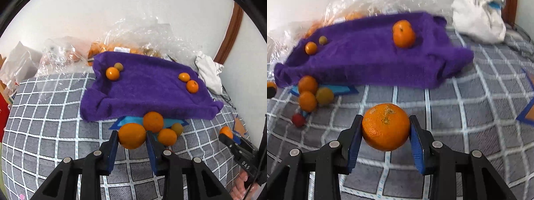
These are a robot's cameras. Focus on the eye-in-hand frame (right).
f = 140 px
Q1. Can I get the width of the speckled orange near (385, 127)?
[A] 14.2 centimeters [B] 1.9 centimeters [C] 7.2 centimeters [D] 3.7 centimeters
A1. D

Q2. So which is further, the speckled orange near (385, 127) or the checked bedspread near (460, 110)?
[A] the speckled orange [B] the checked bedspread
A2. B

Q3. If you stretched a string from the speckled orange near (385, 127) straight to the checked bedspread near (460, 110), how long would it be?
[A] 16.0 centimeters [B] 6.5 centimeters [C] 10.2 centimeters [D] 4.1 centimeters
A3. C

